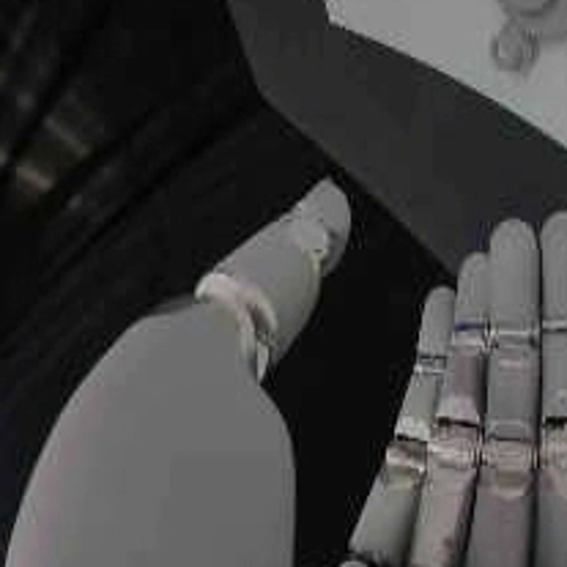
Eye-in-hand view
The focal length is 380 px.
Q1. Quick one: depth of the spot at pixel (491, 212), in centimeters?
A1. 24.9 centimeters.

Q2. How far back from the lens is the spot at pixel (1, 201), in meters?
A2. 1.546 meters.

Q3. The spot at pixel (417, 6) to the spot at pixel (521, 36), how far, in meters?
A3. 0.090 meters.

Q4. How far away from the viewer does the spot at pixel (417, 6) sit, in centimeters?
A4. 21.0 centimeters.

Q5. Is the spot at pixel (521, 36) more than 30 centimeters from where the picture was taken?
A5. No.

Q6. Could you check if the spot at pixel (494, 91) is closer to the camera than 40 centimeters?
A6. Yes.

